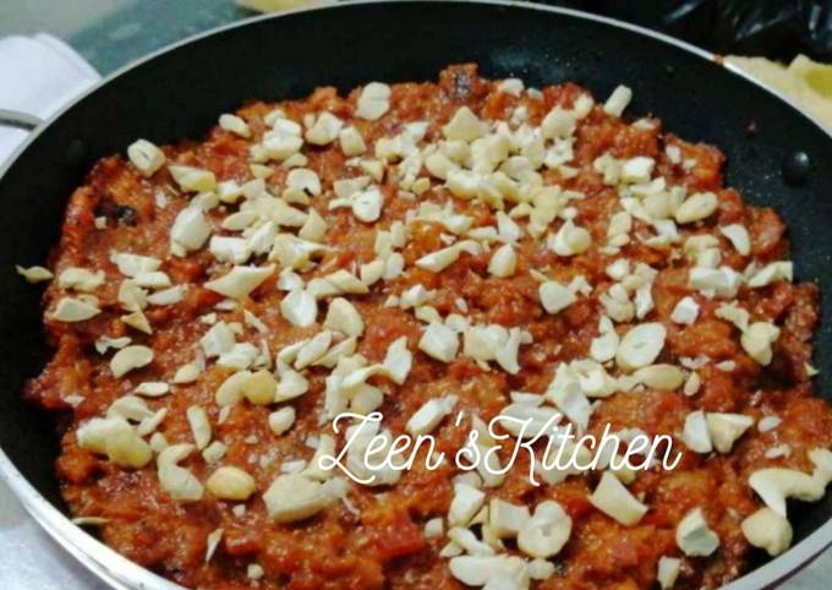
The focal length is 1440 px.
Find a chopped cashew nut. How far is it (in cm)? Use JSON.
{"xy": [767, 531], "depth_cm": 36.9}
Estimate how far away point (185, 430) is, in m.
0.388
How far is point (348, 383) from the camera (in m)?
0.390
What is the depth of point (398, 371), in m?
0.398
